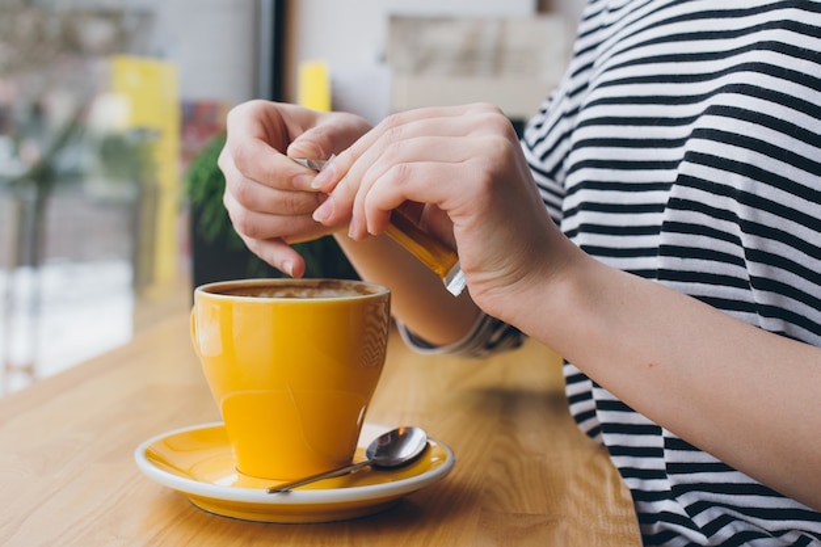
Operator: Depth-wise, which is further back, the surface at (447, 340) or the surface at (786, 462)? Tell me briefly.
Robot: Probably the surface at (447, 340).
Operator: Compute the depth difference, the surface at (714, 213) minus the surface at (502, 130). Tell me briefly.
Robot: Something like 13.9 cm.
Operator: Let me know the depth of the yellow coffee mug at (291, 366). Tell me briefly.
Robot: Close to 67.5 cm.
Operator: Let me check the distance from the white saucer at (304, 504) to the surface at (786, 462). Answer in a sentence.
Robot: The distance is about 23.5 cm.
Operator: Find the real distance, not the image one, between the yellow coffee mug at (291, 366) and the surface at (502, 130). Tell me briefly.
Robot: Approximately 15.1 cm.
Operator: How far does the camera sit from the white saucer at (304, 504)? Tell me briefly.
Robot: Looks like 65.0 cm.
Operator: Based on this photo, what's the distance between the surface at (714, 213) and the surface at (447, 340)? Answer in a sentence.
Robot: It comes to 24.1 cm.
